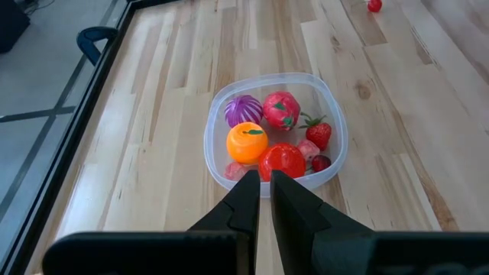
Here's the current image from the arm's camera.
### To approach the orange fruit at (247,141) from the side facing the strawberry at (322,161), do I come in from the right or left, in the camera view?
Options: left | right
right

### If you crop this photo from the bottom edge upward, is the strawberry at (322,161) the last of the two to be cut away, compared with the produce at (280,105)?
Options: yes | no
no

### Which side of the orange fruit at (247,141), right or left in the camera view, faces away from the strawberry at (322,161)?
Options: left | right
left

